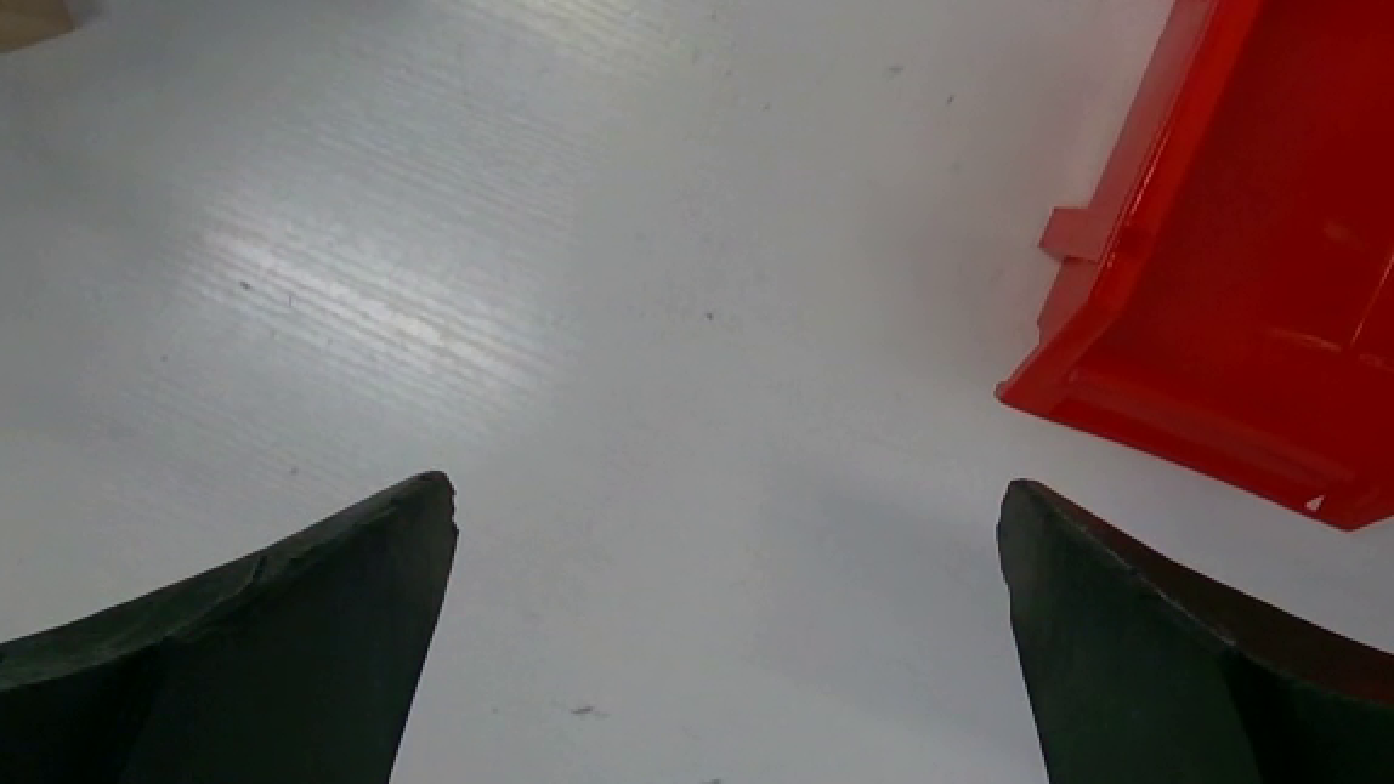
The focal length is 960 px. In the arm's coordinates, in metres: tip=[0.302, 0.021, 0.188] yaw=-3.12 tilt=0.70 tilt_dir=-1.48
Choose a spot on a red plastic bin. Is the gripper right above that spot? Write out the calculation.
Red plastic bin: at (1281, 311)
Going straight down, the gripper lands at: (778, 341)
Error right in the picture ≈ 0.166 m
Error up in the picture ≈ 0.010 m
Picture right, in the arm's axes = (cos(yaw), sin(yaw)) = (cos(-3.12), sin(-3.12)) = (-1.000, -0.022)
Picture up, in the arm's axes = (-sin(yaw), cos(yaw)) = (0.022, -1.000)
Move = error right · picture right + error up · picture up = 0.166 · (-1.000, -0.022) + 0.010 · (0.022, -1.000) = (-0.166, -0.014) m
Goal = tip + move = (0.302, 0.021) + (-0.166, -0.014) = (0.136, 0.007) m
Distance to move = √((-0.166)² + (-0.014)²) = 0.167 m
Lined up (within 0.02 m)? 0.167 ≥ 0.02, so no
